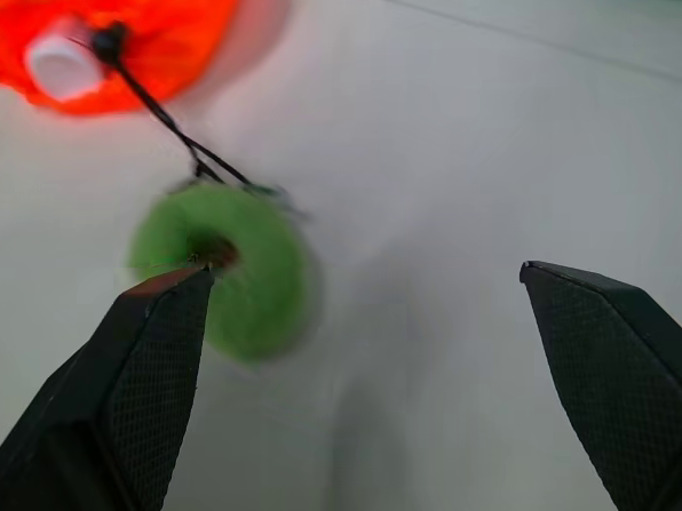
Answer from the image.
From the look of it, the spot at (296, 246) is 17.4 cm from the camera.
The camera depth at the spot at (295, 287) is 16.9 cm.
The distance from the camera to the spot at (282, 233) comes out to 16.9 cm.
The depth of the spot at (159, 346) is 7.0 cm.
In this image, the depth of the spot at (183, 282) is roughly 8.1 cm.
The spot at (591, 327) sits 7.7 cm from the camera.
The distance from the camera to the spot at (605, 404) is 7.3 cm.
